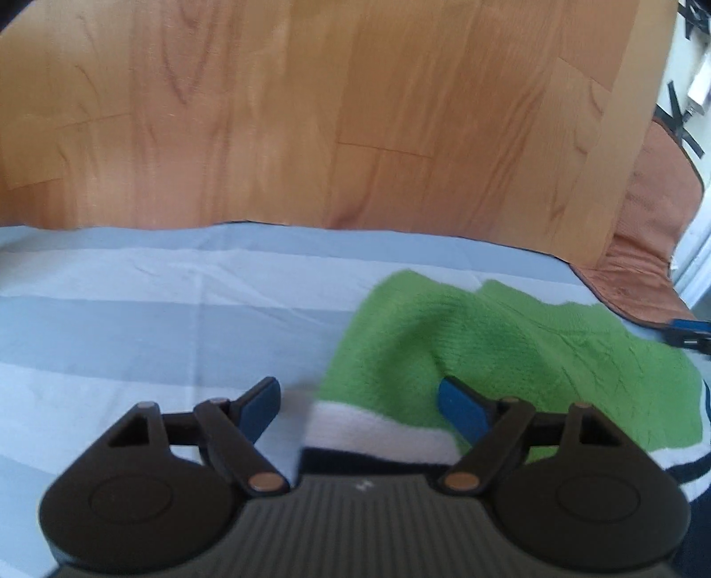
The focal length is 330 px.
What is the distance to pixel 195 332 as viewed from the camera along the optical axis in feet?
0.552

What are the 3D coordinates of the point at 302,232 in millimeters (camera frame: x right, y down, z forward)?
(-50, -60, 266)

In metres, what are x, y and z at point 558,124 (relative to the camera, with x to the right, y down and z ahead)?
(0.189, -0.174, 0.244)

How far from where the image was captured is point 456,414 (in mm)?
123

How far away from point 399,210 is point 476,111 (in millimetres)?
114

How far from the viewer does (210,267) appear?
0.687ft

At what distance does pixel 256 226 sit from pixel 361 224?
9.1cm

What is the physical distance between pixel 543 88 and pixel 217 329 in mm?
324

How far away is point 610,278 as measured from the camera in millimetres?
335

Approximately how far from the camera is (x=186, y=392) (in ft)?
0.463

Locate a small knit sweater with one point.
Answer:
(511,351)

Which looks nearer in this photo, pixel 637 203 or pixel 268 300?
pixel 268 300

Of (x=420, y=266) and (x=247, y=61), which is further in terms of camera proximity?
(x=420, y=266)

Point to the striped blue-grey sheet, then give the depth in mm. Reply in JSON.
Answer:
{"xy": [156, 320], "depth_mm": 166}

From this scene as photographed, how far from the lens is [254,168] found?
0.235m

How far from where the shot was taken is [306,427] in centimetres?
14.5

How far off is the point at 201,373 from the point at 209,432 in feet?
0.283

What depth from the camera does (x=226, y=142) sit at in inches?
8.51

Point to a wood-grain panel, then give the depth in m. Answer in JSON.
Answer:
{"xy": [311, 111], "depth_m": 0.216}

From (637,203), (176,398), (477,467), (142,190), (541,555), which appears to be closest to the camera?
(541,555)
